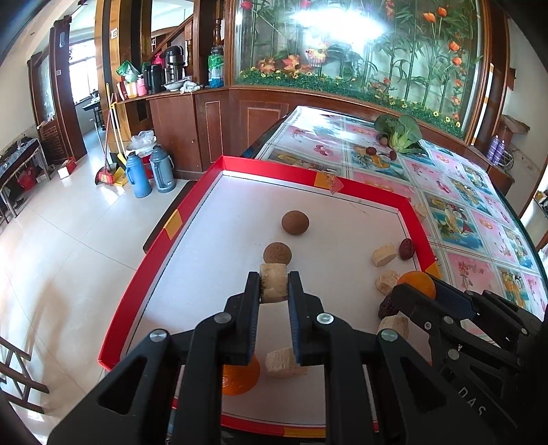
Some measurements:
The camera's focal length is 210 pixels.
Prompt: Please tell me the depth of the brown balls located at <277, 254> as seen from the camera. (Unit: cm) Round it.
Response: Its depth is about 17 cm.

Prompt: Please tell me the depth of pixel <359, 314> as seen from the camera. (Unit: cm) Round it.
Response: Its depth is about 15 cm.

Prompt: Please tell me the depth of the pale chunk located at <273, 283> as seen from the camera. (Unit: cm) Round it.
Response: Its depth is about 11 cm.

